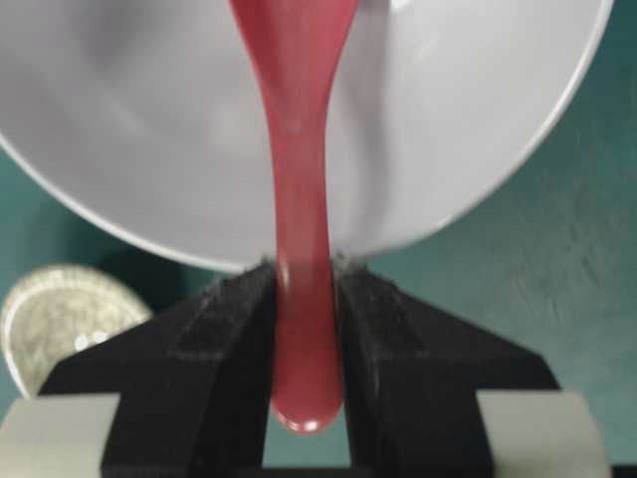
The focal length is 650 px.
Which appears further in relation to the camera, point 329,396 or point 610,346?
point 610,346

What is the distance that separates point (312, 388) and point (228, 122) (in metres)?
0.092

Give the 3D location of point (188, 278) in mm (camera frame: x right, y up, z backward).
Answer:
(-47, -11, -244)

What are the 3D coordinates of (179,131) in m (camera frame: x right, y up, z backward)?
(-0.041, 0.036, -0.199)

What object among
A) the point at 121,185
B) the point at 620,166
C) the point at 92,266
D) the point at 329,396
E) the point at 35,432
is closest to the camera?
the point at 35,432

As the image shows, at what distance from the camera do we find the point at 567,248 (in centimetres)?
22.4

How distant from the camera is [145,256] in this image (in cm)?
24.3

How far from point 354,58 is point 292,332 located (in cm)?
9.5

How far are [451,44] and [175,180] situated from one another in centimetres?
8.8

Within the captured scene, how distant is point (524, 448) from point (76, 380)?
0.056 meters

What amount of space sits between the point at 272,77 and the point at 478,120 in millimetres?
54

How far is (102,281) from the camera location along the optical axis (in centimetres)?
22.2

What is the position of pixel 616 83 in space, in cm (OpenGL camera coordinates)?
(9.6, 5.3, -20.4)

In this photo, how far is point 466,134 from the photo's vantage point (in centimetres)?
16.6

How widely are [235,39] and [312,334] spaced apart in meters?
0.103

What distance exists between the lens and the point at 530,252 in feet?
0.744

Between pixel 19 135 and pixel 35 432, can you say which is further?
pixel 19 135

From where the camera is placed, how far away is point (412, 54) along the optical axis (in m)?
0.193

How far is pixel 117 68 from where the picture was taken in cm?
19.5

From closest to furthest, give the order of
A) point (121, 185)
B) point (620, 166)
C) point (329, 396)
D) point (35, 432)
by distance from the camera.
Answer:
point (35, 432), point (329, 396), point (121, 185), point (620, 166)

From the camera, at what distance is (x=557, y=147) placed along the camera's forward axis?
213 millimetres

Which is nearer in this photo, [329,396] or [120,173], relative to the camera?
[329,396]

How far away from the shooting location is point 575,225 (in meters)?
0.221
